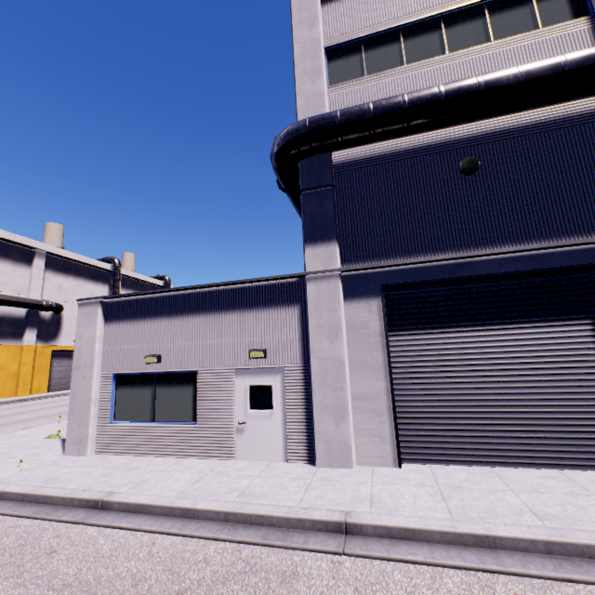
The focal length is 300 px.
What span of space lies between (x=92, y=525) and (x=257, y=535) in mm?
3289

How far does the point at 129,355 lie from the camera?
952 centimetres

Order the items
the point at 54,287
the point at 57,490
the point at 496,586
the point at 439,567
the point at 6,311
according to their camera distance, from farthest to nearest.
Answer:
1. the point at 54,287
2. the point at 6,311
3. the point at 57,490
4. the point at 439,567
5. the point at 496,586

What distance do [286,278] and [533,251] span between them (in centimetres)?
611

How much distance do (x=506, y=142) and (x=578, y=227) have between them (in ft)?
8.96

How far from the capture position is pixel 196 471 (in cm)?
739

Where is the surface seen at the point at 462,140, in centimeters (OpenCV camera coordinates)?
(442, -419, 796)

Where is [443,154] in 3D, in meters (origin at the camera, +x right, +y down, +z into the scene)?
(3.95, -3.85, 8.02)

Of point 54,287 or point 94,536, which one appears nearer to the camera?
point 94,536

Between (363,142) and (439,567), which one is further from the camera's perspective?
(363,142)

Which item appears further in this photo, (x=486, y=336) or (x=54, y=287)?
(x=54, y=287)

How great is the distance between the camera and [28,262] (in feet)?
102

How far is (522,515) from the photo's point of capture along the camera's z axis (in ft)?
15.9

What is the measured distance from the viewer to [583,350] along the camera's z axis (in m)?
6.75

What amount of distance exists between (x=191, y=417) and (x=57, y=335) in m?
33.9

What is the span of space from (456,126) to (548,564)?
9.22 m

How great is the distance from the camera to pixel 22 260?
3047cm

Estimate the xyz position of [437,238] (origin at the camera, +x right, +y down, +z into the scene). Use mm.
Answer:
(3623, -1529, 7703)

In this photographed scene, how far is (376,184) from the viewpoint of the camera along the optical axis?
27.5 feet

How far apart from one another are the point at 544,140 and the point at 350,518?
31.4 feet

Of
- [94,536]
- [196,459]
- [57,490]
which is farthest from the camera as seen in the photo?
[196,459]

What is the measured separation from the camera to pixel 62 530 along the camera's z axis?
554cm

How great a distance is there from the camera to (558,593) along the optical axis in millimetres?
3623
